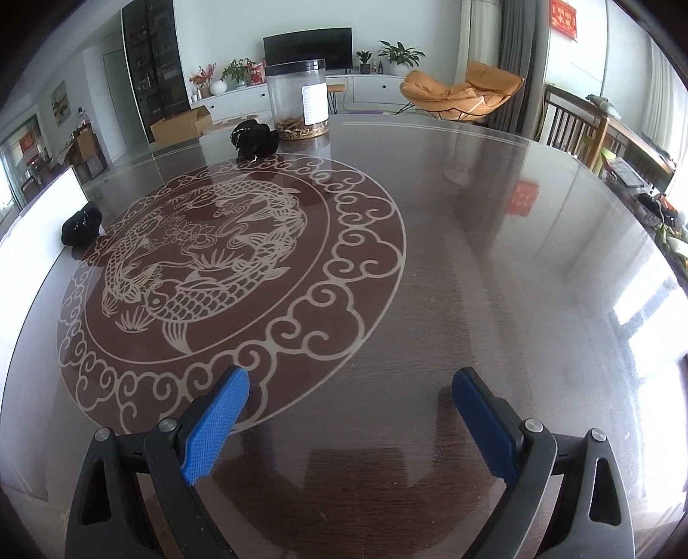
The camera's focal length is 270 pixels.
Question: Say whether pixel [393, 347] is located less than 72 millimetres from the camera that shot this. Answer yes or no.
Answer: no

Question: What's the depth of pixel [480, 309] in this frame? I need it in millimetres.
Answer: 141

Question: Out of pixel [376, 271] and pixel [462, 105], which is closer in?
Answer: pixel [376, 271]

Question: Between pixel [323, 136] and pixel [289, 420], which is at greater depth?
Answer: pixel [323, 136]

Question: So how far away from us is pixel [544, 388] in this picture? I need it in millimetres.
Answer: 108

